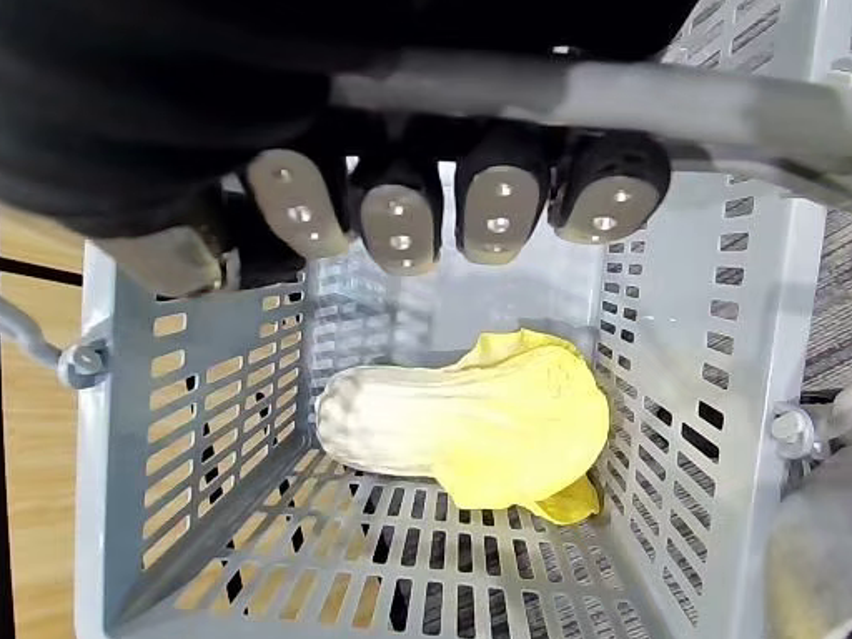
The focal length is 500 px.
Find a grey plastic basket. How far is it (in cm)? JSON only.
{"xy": [230, 544], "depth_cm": 26.0}
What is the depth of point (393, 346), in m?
0.363
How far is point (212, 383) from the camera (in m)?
0.260
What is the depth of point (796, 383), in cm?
13.6
